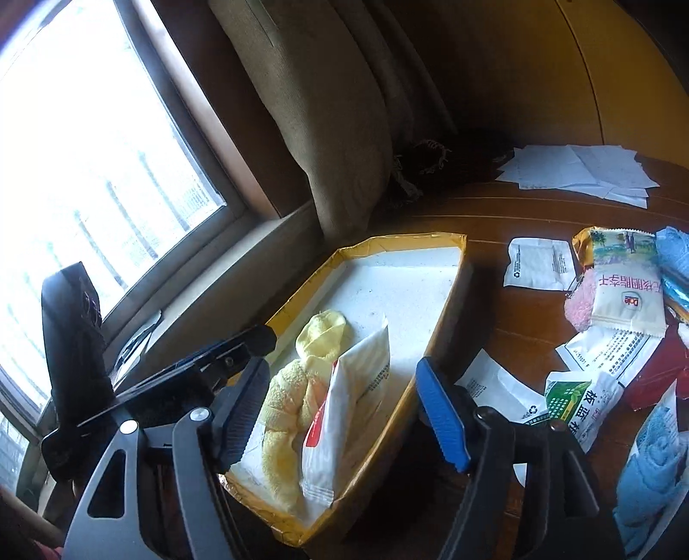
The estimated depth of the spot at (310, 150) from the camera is 34.1 centimetres.
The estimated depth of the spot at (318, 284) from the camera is 34.6 centimetres.
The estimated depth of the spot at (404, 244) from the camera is 29.8 centimetres.
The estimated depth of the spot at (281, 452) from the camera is 17.7 centimetres.
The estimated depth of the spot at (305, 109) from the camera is 30.7 centimetres.
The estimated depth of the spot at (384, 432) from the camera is 13.2 centimetres.
